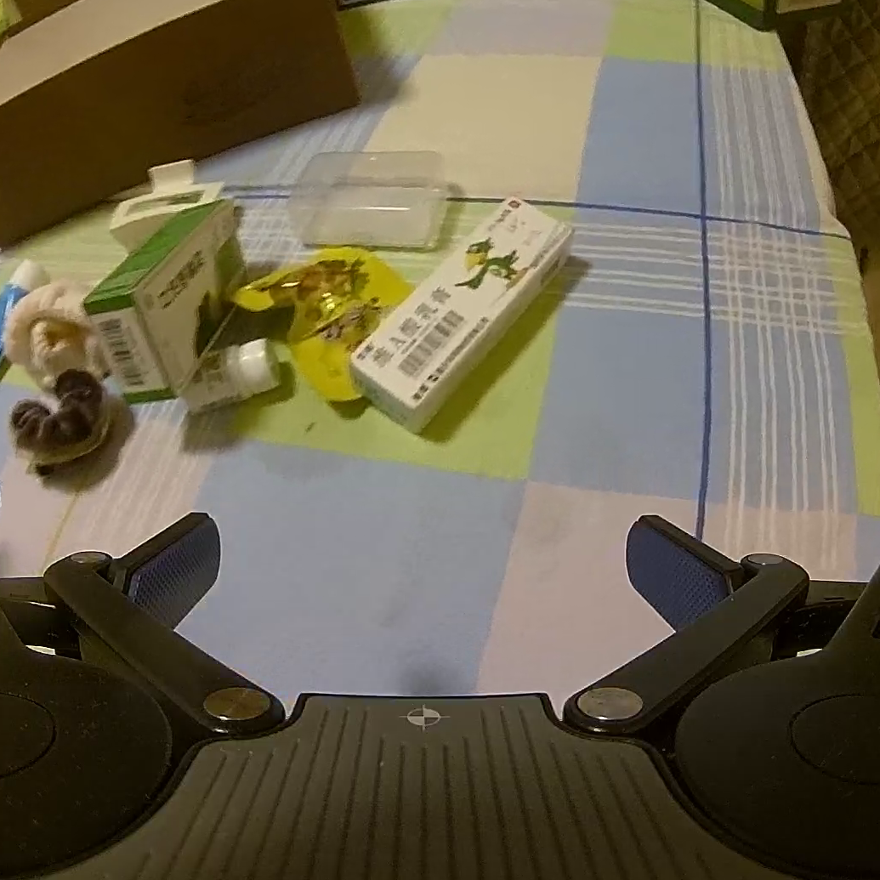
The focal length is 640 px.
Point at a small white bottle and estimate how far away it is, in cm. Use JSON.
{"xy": [237, 372], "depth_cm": 29.9}
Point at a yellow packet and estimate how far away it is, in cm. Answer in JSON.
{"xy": [341, 296], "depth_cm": 31.7}
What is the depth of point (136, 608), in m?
0.074
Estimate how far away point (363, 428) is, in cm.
29.2
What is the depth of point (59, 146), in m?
0.395
